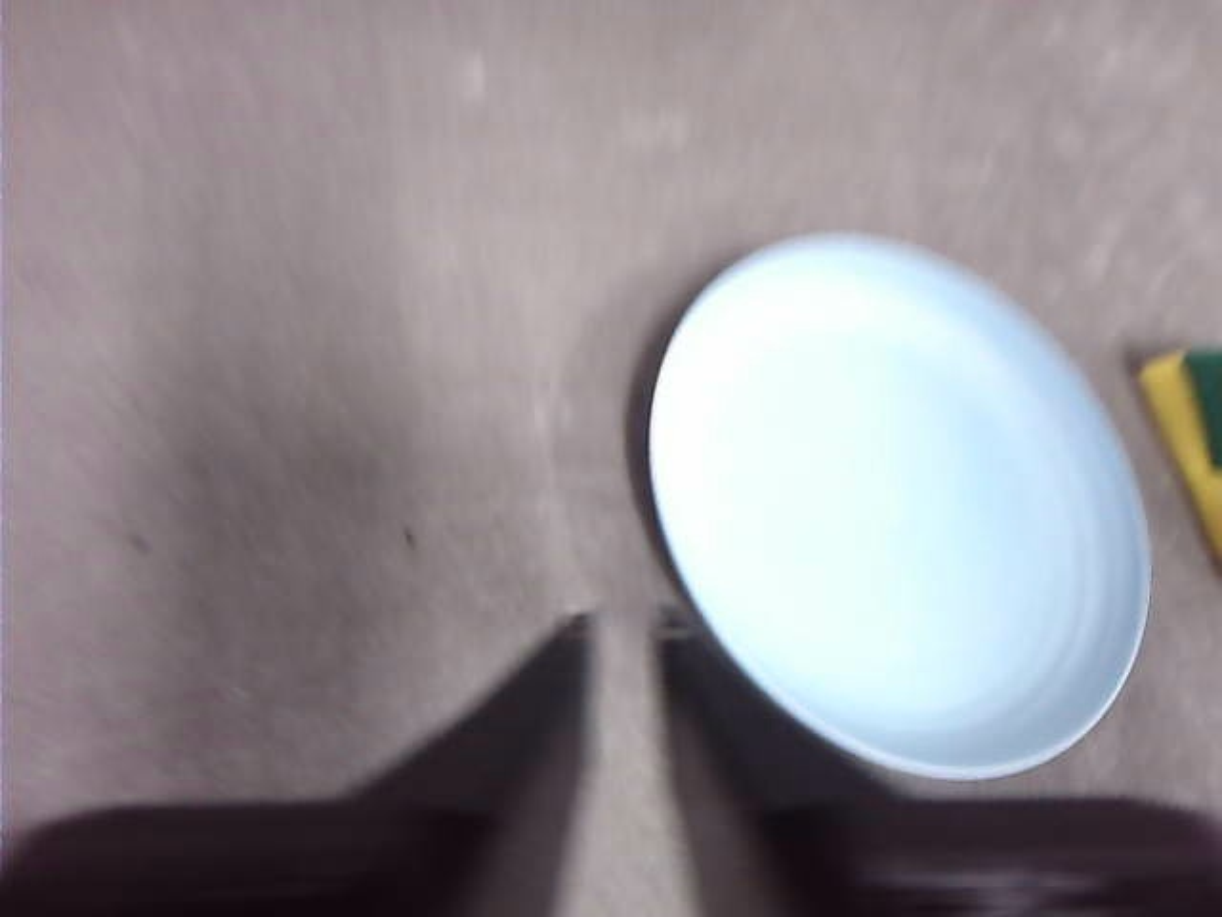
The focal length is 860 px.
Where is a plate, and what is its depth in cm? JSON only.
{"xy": [898, 495], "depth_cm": 33.4}
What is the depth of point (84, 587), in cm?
24.0
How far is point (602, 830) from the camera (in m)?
0.257
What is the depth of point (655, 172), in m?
0.369
